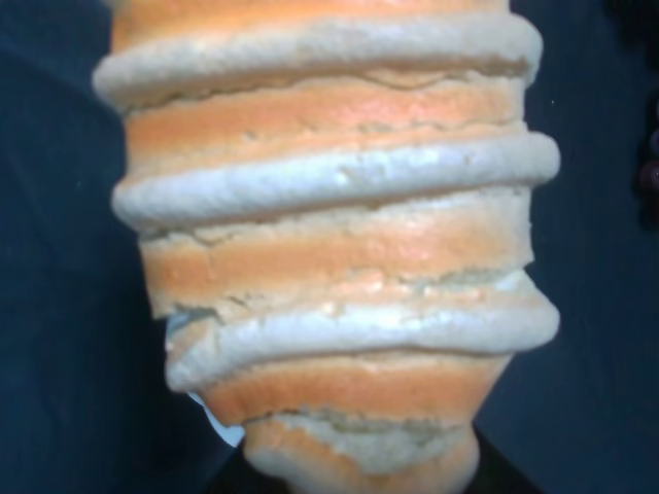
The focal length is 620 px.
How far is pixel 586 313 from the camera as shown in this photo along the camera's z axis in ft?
1.252

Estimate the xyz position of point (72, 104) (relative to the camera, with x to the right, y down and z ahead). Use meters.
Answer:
(-0.114, -0.066, 0.281)

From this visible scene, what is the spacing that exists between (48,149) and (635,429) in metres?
0.387

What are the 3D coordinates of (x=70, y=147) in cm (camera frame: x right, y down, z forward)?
(-11.6, -4.7, 28.4)

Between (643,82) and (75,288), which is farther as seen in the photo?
(643,82)

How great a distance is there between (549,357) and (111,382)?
0.252 m

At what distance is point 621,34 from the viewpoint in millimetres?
355

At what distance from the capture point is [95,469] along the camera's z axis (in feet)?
1.028

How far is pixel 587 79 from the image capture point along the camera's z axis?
1.161 feet

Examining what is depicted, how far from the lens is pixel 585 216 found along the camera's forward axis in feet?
1.212

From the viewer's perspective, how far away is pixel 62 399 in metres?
0.303

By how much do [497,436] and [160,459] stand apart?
0.649 ft

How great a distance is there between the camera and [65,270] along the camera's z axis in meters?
0.292

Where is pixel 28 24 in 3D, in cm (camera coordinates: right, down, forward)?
(-12.9, -9.8, 27.1)

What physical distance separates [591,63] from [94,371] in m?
0.313

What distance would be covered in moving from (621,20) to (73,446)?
1.219 feet

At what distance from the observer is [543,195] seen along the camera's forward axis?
359 millimetres

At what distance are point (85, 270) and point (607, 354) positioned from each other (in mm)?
310

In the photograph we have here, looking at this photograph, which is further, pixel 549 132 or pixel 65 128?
pixel 549 132

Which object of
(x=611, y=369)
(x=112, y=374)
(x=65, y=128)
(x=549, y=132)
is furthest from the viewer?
(x=611, y=369)

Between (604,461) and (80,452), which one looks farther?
(604,461)

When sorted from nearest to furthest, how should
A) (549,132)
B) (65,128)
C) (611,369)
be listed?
(65,128), (549,132), (611,369)

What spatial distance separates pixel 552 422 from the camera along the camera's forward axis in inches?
15.32
